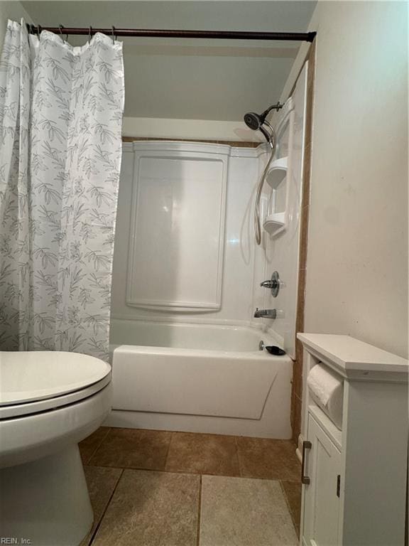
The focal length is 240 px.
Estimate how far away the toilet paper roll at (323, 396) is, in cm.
48.4
